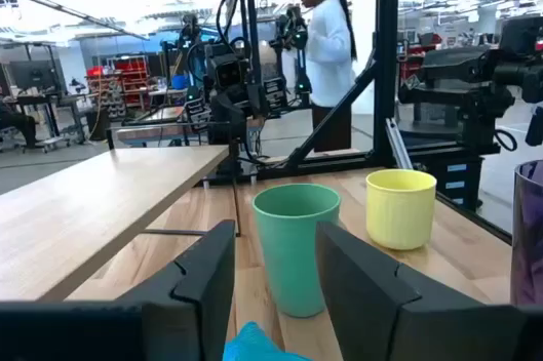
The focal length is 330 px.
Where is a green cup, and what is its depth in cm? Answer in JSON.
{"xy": [296, 246], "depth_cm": 29.7}
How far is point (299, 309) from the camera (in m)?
0.331
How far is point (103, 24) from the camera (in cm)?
452.0
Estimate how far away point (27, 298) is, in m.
0.166
